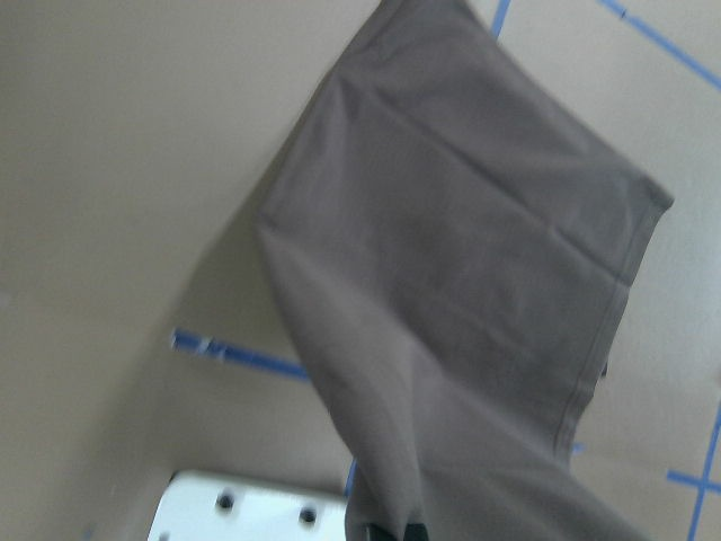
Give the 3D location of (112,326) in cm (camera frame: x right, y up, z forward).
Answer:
(-16.0, -3.4, 33.6)

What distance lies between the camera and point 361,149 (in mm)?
397

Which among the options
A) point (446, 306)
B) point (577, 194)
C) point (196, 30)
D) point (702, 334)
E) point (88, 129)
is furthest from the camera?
point (702, 334)

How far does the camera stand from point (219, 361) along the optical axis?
0.362 m

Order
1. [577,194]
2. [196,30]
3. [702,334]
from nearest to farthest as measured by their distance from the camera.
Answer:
[196,30] < [577,194] < [702,334]

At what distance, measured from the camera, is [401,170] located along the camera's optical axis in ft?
1.345

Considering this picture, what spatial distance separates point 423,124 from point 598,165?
0.185m

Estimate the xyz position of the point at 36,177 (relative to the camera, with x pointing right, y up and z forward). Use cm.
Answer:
(-19.8, 5.9, 31.8)

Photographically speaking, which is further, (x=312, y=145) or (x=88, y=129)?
(x=312, y=145)

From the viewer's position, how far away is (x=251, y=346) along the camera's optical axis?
1.214ft

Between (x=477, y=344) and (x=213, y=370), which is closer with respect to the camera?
(x=213, y=370)

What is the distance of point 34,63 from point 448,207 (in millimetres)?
300

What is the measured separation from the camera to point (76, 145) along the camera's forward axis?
0.326 m

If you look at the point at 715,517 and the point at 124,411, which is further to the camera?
the point at 715,517

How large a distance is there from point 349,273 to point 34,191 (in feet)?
0.690

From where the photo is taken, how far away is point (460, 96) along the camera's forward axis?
0.429 meters

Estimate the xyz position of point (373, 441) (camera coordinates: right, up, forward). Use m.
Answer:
(0.004, -0.059, 0.186)

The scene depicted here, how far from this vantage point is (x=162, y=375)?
13.69 inches

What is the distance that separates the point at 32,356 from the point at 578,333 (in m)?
0.431

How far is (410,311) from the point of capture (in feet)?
1.361

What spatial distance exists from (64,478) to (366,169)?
291 mm

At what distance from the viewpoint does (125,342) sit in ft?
1.112

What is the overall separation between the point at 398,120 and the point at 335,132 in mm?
54
